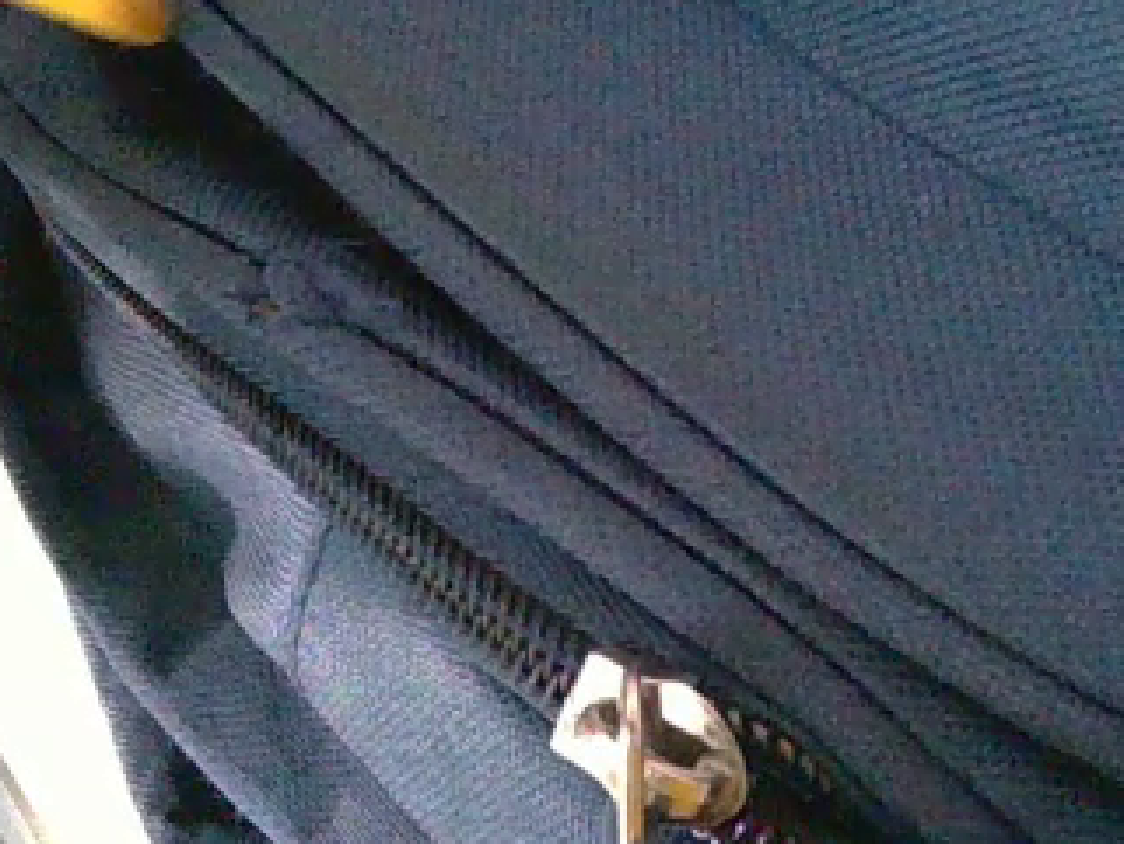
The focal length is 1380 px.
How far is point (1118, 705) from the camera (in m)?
0.084
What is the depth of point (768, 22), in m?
0.108
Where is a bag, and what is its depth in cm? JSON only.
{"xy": [772, 211], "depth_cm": 10.2}
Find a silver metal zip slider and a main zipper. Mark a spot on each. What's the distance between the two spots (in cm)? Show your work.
Silver metal zip slider: at (656, 744), depth: about 8.8 cm
Main zipper: at (779, 842), depth: about 9.0 cm
Gap in the image plane: about 1.1 cm
Depth gap = 9.0 - 8.8 = 0.2 cm
Total distance = sqrt(gap in the image plane^2 + depth gap^2) = sqrt(1.1^2 + 0.2^2) = 1.1 cm
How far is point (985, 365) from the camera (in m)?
0.093
